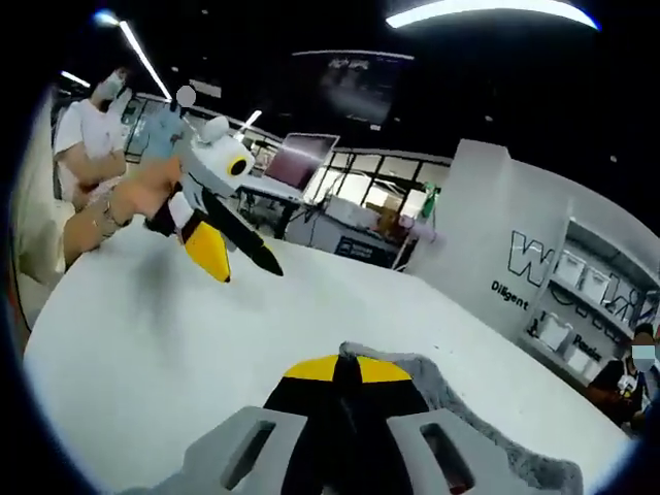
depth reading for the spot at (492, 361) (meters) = 0.41
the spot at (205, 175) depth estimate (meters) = 0.19
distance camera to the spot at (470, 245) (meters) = 2.30
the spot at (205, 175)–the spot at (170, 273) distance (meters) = 0.14
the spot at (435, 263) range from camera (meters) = 2.56
